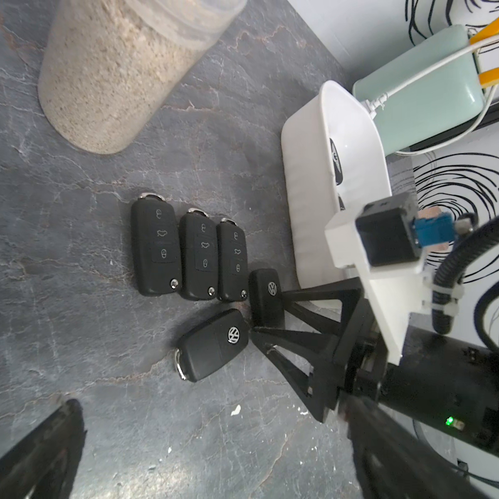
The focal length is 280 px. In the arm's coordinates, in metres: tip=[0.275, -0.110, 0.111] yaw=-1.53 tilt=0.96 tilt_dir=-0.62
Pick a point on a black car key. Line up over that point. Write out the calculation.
Black car key: pixel (216, 340)
Where the gripper would land: (103, 371)
Offset right in the image: about 0.077 m
Offset up in the image: about 0.015 m
Image right, in the arm's axes = (cos(yaw), sin(yaw)) = (cos(-1.53), sin(-1.53)) = (0.041, -0.999)
Image up, in the arm's axes = (-sin(yaw), cos(yaw)) = (0.999, 0.041)
Move = offset right * image right + offset up * image up = 0.077 * (0.041, -0.999) + 0.015 * (0.999, 0.041) = (0.018, -0.076) m
Target = tip + move = (0.275, -0.110) + (0.018, -0.076) = (0.293, -0.186) m
Distance to move = sqrt(0.018^2 + (-0.076)^2) = 0.078 m
Lined up before the move (within 0.02 m)? 0.078 >= 0.02, so no
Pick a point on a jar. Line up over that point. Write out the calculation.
Jar: pixel (122, 47)
Where the gripper would land: (103, 371)
Offset right in the image: about -0.034 m (measured in the arm's xy plane; from this camera angle, the point appears right of the landing spot)
Offset up in the image: about 0.132 m
Image right, in the arm's axes = (cos(yaw), sin(yaw)) = (cos(-1.53), sin(-1.53)) = (0.041, -0.999)
Image up, in the arm's axes = (-sin(yaw), cos(yaw)) = (0.999, 0.041)
Move = offset right * image right + offset up * image up = -0.034 * (0.041, -0.999) + 0.132 * (0.999, 0.041) = (0.130, 0.039) m
Target = tip + move = (0.275, -0.110) + (0.130, 0.039) = (0.405, -0.071) m
Distance to move = sqrt(0.130^2 + 0.039^2) = 0.136 m
Lined up before the move (within 0.02 m)? 0.136 >= 0.02, so no
